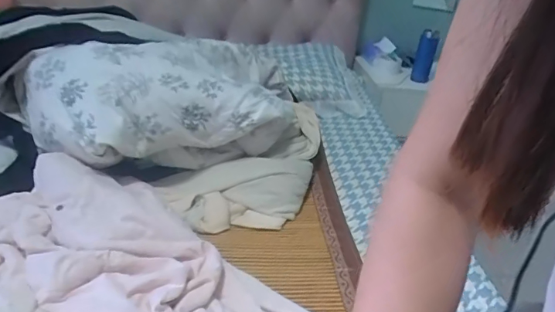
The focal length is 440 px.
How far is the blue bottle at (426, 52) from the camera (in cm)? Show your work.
Edges: (431, 30), (417, 82)
Physical size ≈ 19.1 cm
Apparent size = √((431 - 417)² + (82 - 30)²) = 54 px
Depth = focal length · physical size / apparent size = 440 · 19.1 / 54 = 155.6 cm
